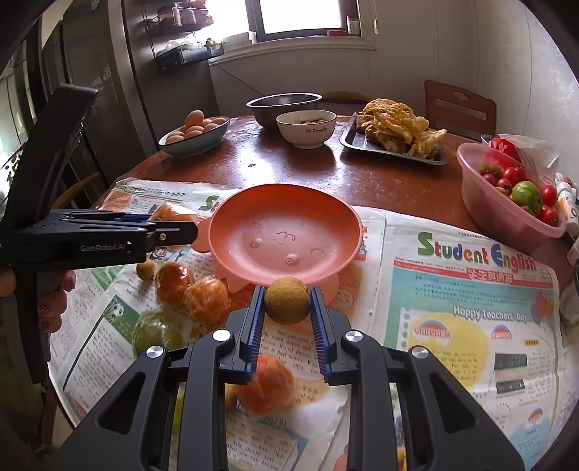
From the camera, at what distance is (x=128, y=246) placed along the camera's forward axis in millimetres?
97

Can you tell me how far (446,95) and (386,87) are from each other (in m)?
0.33

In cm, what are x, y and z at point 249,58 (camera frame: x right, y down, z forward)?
(-20.3, -97.7, 89.2)

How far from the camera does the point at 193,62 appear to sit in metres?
0.66

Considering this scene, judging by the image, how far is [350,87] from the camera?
929 millimetres

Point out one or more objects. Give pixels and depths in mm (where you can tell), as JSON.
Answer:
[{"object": "chair", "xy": [460, 105]}, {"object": "newspaper", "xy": [470, 290], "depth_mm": 157}, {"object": "steel bowl", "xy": [284, 105]}, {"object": "empty orange-pink plate", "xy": [286, 232], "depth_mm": 236}, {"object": "green fruit", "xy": [156, 330], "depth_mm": 134}, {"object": "round brown table", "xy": [290, 167], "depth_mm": 350}]

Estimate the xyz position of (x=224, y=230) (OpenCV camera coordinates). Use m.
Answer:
(-0.067, -0.009, 0.231)

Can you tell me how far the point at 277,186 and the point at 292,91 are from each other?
104.7 centimetres

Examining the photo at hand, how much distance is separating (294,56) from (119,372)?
1307 millimetres

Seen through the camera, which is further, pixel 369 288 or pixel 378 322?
pixel 369 288

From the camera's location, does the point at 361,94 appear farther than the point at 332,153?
Yes

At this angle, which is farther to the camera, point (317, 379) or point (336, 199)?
point (336, 199)

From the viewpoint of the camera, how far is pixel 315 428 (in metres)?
0.11

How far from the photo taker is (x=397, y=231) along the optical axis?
0.720 feet

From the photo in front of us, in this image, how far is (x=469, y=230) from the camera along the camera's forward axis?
0.690 ft

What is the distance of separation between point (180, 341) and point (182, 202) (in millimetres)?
220

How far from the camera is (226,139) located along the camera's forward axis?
50.2 centimetres

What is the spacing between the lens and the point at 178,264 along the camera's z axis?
185 mm
